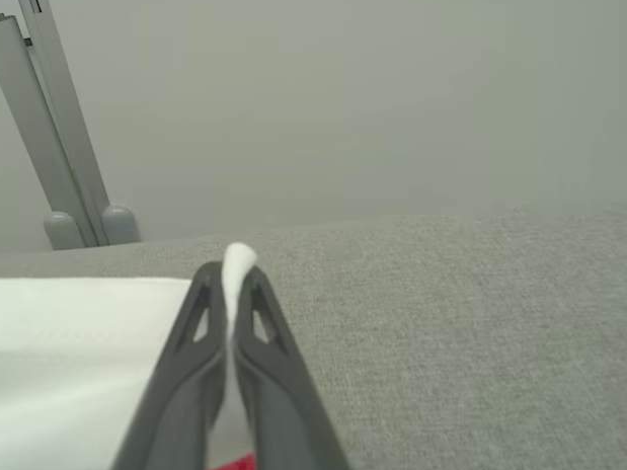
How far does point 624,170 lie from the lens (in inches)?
25.37

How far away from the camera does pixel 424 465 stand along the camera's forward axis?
0.595 feet

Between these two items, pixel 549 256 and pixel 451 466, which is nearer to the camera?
pixel 451 466

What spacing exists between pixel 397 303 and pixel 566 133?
448mm

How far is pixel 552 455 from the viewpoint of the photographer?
0.186 metres

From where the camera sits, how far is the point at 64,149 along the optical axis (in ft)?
1.744

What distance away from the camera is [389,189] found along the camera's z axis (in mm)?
618

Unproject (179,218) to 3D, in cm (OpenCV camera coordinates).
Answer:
(-16.7, -2.1, 60.6)

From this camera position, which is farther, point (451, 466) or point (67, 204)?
point (67, 204)

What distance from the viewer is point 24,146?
519 mm

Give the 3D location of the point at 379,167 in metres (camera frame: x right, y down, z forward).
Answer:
(0.072, -0.078, 0.600)

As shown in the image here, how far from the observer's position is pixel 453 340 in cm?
23.1

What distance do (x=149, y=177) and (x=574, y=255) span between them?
44.0 centimetres

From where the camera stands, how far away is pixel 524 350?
22.6cm

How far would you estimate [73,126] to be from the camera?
0.518 metres

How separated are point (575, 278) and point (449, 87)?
0.339m

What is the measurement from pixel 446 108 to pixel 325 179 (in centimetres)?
14.7

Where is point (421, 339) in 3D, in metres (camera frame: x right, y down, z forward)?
(0.046, 0.046, 0.231)

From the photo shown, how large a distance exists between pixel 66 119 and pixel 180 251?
307 mm

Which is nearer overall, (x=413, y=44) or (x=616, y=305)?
(x=616, y=305)

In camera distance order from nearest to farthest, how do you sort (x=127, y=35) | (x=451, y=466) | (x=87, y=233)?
(x=451, y=466), (x=127, y=35), (x=87, y=233)

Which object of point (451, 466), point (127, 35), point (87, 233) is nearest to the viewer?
point (451, 466)

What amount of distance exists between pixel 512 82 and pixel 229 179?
0.315 metres
